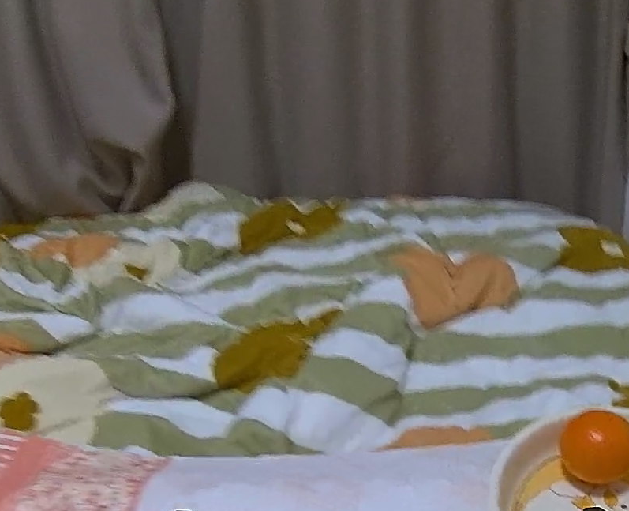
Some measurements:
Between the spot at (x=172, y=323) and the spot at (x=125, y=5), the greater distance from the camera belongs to the spot at (x=125, y=5).
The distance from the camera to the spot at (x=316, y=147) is 1485 mm.
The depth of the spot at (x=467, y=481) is 398 mm.
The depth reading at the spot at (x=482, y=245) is 1125 mm.
